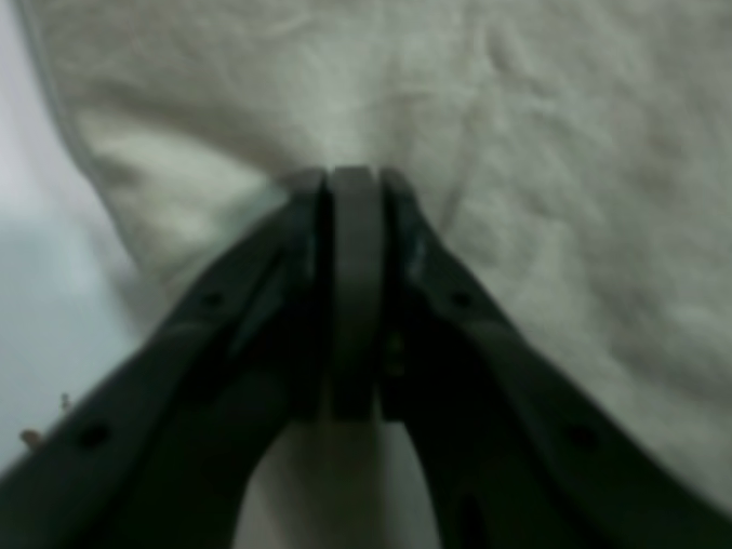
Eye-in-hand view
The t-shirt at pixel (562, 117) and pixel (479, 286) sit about 3 inches from each other.
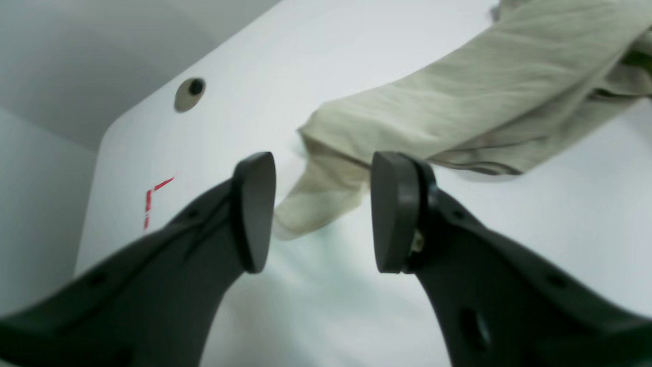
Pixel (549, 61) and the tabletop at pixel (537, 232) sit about 5 inches from each other.
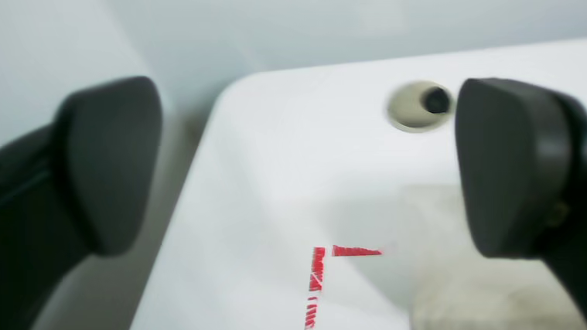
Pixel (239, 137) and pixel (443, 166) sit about 8 inches from each other.
